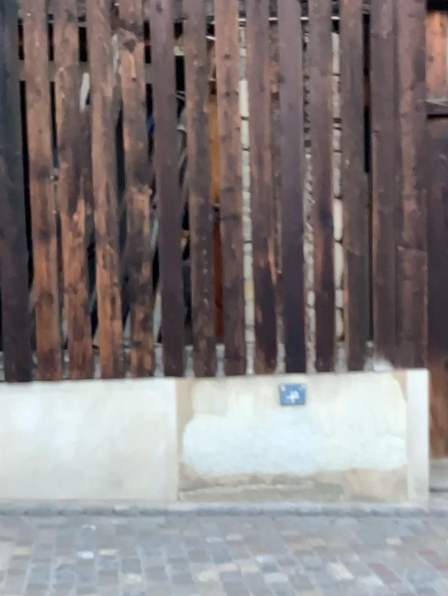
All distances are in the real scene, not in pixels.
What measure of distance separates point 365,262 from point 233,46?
1.40 metres

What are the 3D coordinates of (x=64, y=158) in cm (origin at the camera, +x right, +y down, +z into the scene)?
(-86, -76, 478)

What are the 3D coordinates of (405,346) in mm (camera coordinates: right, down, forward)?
(1031, 275, 4852)

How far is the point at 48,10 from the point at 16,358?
6.21 ft

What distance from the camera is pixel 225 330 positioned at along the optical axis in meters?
4.84

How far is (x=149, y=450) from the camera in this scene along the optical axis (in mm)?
4826

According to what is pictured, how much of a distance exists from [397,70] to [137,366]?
2193 mm

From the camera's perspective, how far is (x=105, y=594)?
11.6 ft

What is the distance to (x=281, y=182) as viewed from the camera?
4836mm

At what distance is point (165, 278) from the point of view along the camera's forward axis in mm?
4821

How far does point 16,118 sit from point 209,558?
2.54 m

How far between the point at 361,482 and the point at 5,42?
123 inches

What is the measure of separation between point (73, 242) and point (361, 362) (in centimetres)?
174

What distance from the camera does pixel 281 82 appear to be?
15.9 feet

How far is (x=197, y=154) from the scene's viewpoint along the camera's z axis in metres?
4.82

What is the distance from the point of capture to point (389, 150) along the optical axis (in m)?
4.81

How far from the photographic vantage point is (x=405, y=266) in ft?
15.9

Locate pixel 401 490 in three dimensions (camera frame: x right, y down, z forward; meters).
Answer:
(1.02, 1.11, 4.89)
